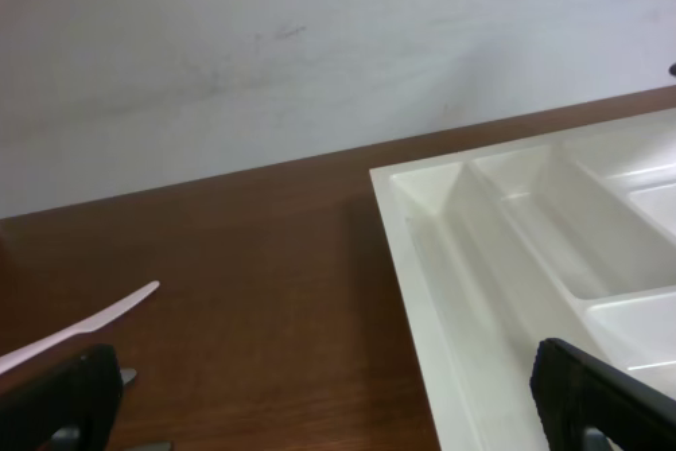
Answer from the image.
Measured only along the gripper's pointing direction, how far away from the fingertips is the white plastic five-compartment cutlery tray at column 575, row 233?
Approximately 248 millimetres

Looking down from my wrist, is the white plastic five-compartment cutlery tray off to my left?
No

